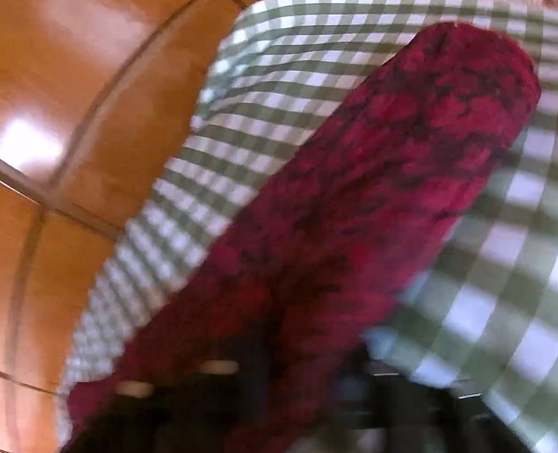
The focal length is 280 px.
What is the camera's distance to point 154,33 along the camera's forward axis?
325 millimetres

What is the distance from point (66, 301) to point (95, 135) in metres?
0.29

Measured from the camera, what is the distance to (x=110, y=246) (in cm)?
40.8

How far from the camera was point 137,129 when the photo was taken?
0.37m

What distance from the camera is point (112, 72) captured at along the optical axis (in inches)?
12.49

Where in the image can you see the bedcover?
(545, 284)

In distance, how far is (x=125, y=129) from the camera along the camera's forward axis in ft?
1.20

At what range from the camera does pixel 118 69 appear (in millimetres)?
321

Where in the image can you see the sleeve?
(387,197)

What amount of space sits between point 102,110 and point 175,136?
133mm

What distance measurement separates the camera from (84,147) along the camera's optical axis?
0.34 meters

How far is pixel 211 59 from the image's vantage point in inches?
15.46

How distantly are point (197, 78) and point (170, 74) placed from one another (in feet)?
0.15

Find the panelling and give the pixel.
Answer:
(26, 125)

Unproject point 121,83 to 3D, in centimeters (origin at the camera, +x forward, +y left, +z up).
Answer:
(33.2, 24.0, 22.0)

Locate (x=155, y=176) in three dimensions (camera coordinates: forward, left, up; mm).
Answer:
(417, 201, 83)

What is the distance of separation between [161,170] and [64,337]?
0.38 metres
